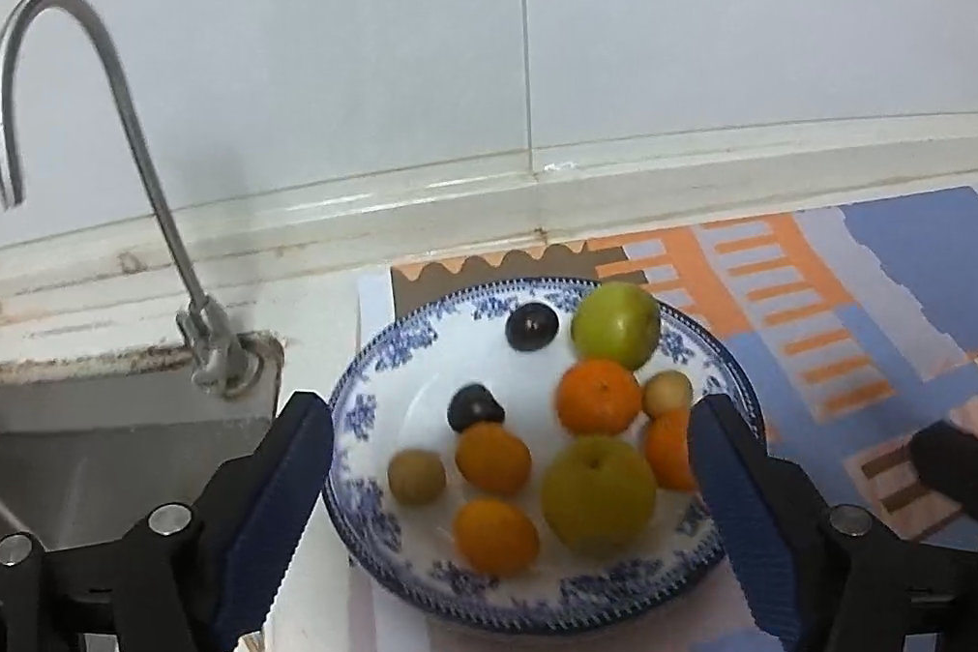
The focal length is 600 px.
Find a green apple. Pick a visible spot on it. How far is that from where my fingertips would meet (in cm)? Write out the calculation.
Where the fingertips would meet: at (508, 401), depth: about 13.1 cm
Green apple: at (615, 321), depth: about 29.6 cm
Forward = object depth - fingertip depth = 29.6 - 13.1 = 16.5 cm
Right of the fingertips: about 5.4 cm
Down from the fingertips: about 0.3 cm
Total distance = sqrt(forward^2 + right^2 + down^2) = sqrt(16.5^2 + 5.4^2 + 0.3^2) = 17.4 cm
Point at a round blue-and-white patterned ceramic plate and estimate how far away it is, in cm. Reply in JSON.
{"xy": [400, 382], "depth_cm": 31.4}
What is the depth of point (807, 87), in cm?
42.0
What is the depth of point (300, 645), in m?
0.201
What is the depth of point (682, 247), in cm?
40.5
